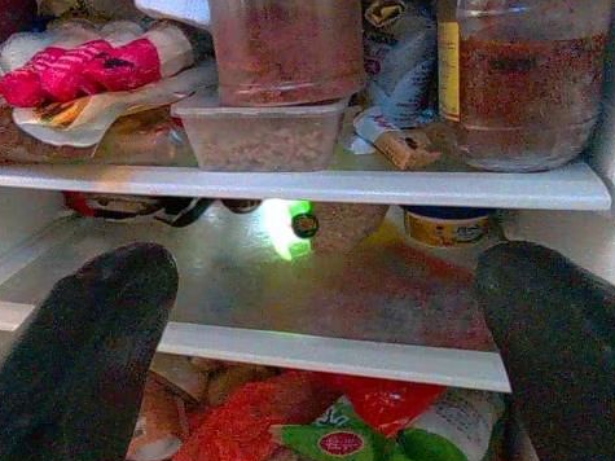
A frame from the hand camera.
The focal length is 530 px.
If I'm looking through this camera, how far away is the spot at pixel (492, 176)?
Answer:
31.9 cm
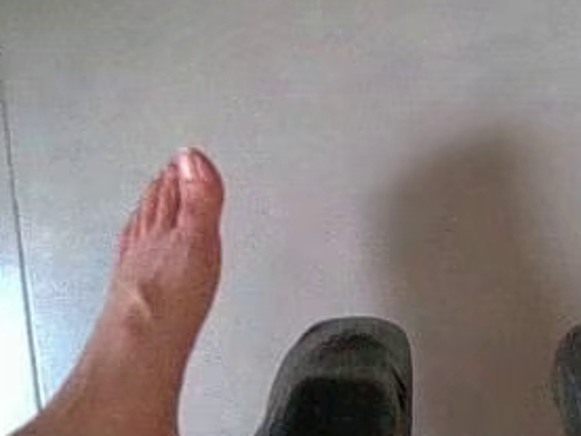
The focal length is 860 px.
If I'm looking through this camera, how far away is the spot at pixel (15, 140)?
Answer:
69.9 cm
